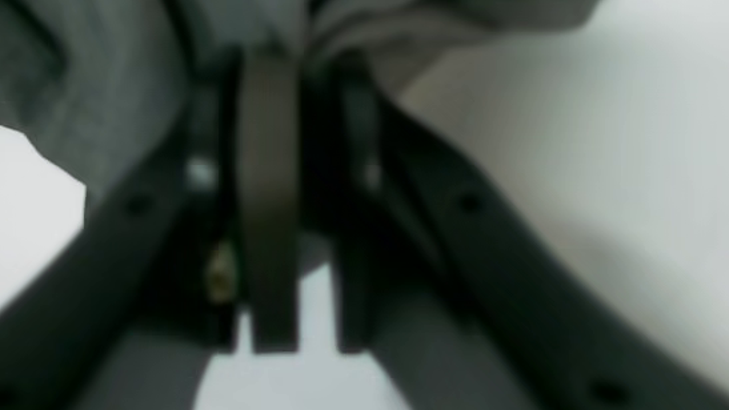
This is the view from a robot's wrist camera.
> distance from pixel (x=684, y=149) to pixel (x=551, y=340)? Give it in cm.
5.2 centimeters
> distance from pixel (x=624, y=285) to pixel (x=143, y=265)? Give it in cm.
7.1 centimeters
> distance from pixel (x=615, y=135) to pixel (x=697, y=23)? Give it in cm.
1.9 centimeters
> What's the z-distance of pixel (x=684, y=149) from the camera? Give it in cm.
10.5 centimeters
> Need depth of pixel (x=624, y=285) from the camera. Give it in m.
0.111 meters
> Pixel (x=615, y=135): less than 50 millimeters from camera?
No
